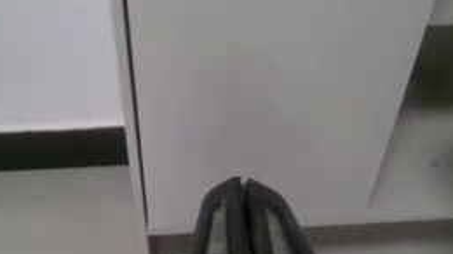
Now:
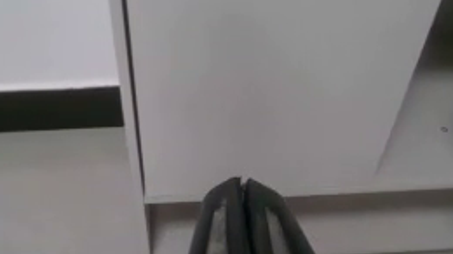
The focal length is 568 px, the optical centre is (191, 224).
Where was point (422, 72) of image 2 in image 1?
[409, 108]
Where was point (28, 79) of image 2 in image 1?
[36, 119]
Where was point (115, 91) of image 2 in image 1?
[120, 130]
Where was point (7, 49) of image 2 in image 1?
[17, 91]
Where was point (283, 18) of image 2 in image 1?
[275, 57]
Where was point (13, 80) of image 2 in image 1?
[22, 121]
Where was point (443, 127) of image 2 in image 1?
[433, 162]
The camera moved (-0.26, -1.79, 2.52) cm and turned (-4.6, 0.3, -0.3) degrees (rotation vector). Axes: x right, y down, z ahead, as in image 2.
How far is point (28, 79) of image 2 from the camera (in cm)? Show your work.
Same point in image 1: (36, 119)
Lens distortion: small
With the camera's turn undone = (36, 119) rotated by (4.6, -0.3, 0.3) degrees = (31, 70)
Shift in y = 70 - 79 = -9 px, too small to triangulate
Depth by eye: about 82.9 cm
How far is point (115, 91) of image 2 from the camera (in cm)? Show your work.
Same point in image 1: (120, 130)
Lens distortion: small
With the camera's turn undone = (120, 130) rotated by (4.6, -0.3, 0.3) degrees = (116, 82)
Shift in y = 82 - 91 = -9 px, too small to triangulate
Depth by eye: about 84.5 cm
